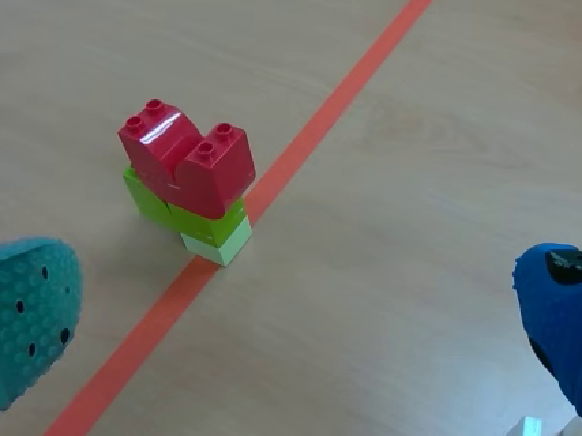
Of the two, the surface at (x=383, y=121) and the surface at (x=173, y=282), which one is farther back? surface at (x=383, y=121)
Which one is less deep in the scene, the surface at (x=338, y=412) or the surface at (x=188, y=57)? surface at (x=338, y=412)
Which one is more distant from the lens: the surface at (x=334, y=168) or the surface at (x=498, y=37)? surface at (x=498, y=37)
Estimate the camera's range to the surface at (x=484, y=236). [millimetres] 354
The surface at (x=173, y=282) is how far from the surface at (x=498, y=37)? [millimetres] 371
